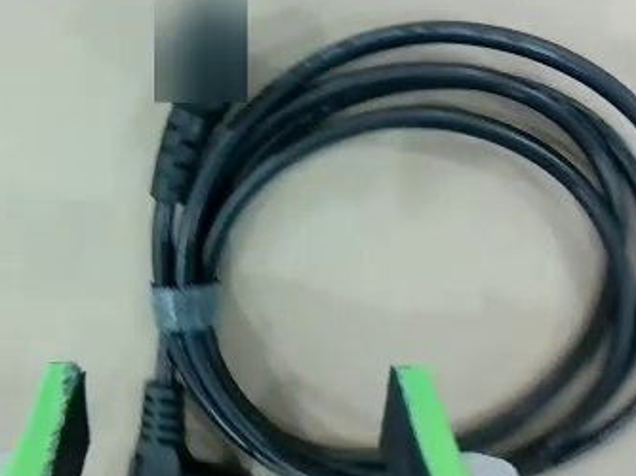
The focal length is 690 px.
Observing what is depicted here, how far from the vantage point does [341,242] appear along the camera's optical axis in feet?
0.67

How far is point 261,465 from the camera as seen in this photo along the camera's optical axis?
0.713 feet

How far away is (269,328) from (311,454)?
41mm

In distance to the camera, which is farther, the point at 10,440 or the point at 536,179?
the point at 10,440

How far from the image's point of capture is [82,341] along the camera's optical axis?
217mm

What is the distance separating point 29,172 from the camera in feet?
0.69

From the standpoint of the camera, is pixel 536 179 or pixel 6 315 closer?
pixel 536 179

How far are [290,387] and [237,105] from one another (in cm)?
8.8

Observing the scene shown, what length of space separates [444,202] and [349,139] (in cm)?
3.3

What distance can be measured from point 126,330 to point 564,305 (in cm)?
13.8

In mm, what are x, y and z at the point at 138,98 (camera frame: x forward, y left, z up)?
(202, 54, 43)

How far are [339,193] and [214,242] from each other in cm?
3.9

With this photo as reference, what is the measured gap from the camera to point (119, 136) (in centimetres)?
20.5

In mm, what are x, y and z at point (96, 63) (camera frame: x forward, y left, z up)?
(202, 68, 54)

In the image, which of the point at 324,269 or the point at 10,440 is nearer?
the point at 324,269

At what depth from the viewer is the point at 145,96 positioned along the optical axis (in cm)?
20.2

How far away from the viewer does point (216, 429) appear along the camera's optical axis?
215 mm

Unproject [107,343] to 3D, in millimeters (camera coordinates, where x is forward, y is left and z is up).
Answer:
(216, 68, -35)

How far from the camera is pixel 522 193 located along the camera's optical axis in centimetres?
19.6

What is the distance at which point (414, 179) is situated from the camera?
0.20 m

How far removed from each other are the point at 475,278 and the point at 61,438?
13.0cm
